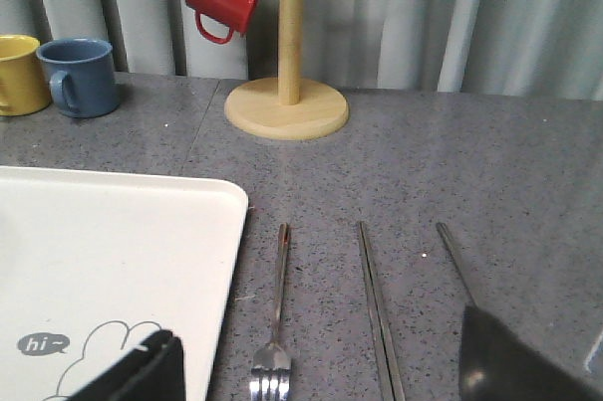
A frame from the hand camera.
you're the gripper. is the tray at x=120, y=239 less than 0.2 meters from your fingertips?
No.
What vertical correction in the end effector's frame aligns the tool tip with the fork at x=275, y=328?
0.114 meters down.
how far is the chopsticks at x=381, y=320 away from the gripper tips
0.240 meters.
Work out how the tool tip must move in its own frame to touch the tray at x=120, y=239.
0.163 meters left, 0.078 meters down, 0.271 meters forward.
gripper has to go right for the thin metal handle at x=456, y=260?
Yes.
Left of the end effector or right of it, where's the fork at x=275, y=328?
Left.
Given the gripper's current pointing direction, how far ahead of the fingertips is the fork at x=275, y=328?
0.194 meters.
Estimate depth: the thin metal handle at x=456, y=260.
0.403 meters.
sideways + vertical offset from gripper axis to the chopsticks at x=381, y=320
0.042 meters right, 0.114 meters down.
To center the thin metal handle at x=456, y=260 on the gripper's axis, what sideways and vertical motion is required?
0.111 meters right, 0.096 meters down.
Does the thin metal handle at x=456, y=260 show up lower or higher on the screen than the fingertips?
Higher.
